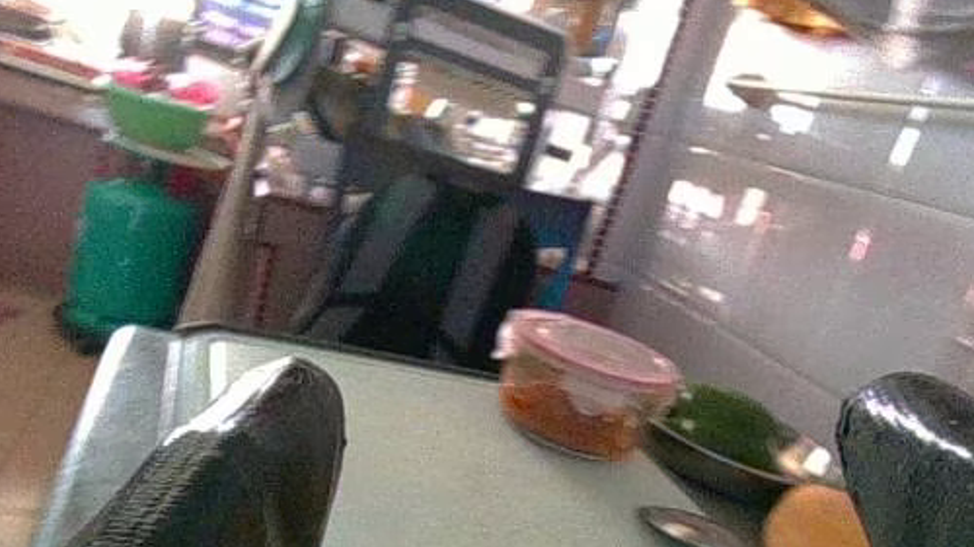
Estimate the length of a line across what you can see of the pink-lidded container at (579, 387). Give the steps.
Physical span ≈ 9.7 cm
Endpoints: (504, 362), (657, 413)
Span in the image = √((657 - 504)² + (413 - 362)²) = 161 px
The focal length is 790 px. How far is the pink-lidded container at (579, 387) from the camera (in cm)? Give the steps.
Depth = focal length × physical span / span in the image = 790 × 9.7 / 161 = 47.6 cm
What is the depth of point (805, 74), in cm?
106.7
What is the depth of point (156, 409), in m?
0.357
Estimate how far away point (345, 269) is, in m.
1.003
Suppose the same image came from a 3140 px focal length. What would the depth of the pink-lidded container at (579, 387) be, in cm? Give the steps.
Depth = focal length × physical span / span in the image = 3140 × 9.7 / 161 = 189.2 cm
